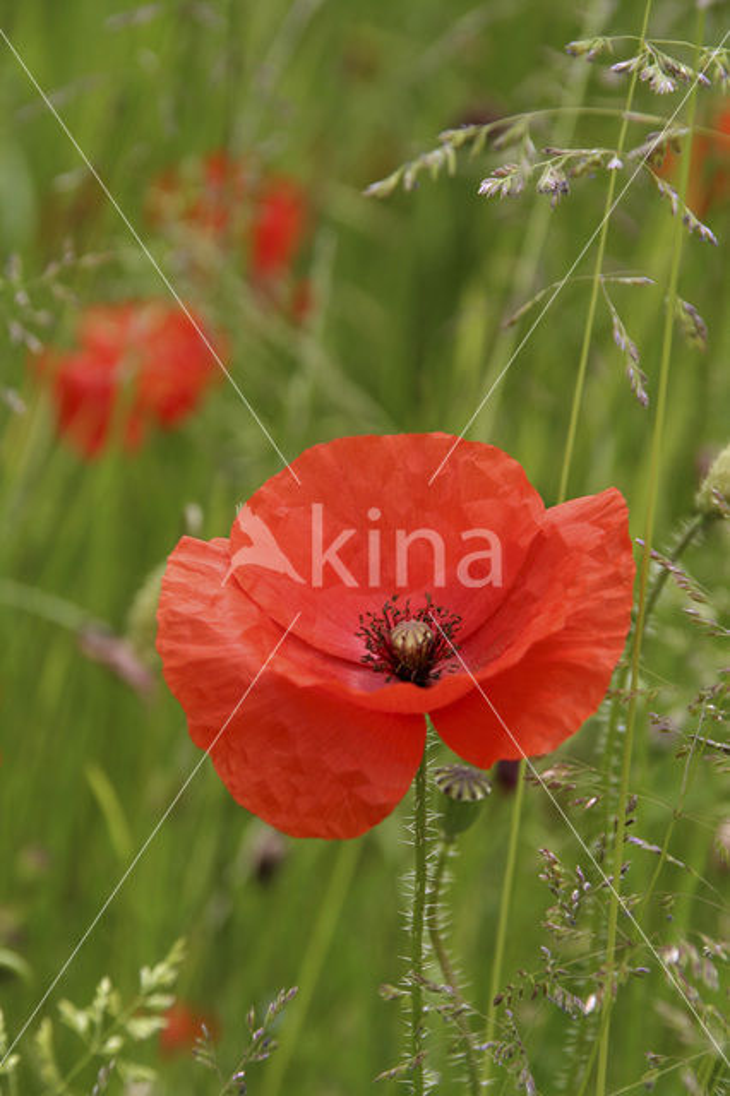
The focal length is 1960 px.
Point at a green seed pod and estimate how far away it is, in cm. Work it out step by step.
Pixel: (460, 797)
Endpoints: (453, 839), (465, 766)
Size in the image = sqrt((465 - 453)**2 + (839 - 766)**2) = 74 px
Real size ~ 1.2 cm
Distance = focal length * real size / size in the image = 1960 * 1.2 / 74 = 31.8 cm
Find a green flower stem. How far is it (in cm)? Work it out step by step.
Pixel: (417, 915)
Endpoints: (417, 1093), (427, 720)
Size in the image = sqrt((427 - 417)**2 + (1093 - 720)**2) = 373 px
Real size ~ 5.4 cm
Distance = focal length * real size / size in the image = 1960 * 5.4 / 373 = 28.4 cm
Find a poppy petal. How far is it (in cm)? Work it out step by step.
Pixel: (369, 523)
Endpoints: (232, 564), (540, 506)
Size in the image = sqrt((540 - 232)**2 + (564 - 506)**2) = 313 px
Real size ~ 5.0 cm
Distance = focal length * real size / size in the image = 1960 * 5.0 / 313 = 31.3 cm
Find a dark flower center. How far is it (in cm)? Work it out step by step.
Pixel: (410, 641)
Endpoints: (357, 634), (454, 648)
Size in the image = sqrt((454 - 357)**2 + (648 - 634)**2) = 98 px
Real size ~ 1.6 cm
Distance = focal length * real size / size in the image = 1960 * 1.6 / 98 = 32.0 cm
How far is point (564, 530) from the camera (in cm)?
29.9
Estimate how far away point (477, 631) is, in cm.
32.0
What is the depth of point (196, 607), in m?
0.296
